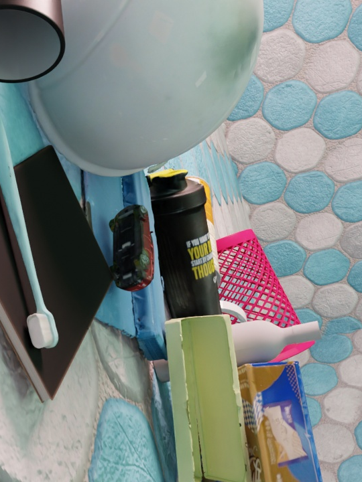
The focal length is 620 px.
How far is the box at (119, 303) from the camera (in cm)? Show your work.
Opposite edges: (131, 175), (148, 359)
Real span across the view ~ 20.7 cm
Apparent span = sqrt((148 - 131)**2 + (359 - 175)**2) = 185 px
Depth = focal length * real span / apparent span = 620 * 20.7 / 185 = 69.4 cm
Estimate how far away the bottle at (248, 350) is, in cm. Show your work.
Opposite edges: (152, 362), (320, 329)
Real span across the view ~ 20.4 cm
Apparent span = sqrt((320 - 152)**2 + (362 - 329)**2) = 171 px
Depth = focal length * real span / apparent span = 620 * 20.4 / 171 = 74.0 cm
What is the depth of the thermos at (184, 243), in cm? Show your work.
Opposite edges: (174, 169), (194, 316)
Real span across the view ~ 20.7 cm
Apparent span = sqrt((194 - 174)**2 + (316 - 169)**2) = 148 px
Depth = focal length * real span / apparent span = 620 * 20.7 / 148 = 86.7 cm
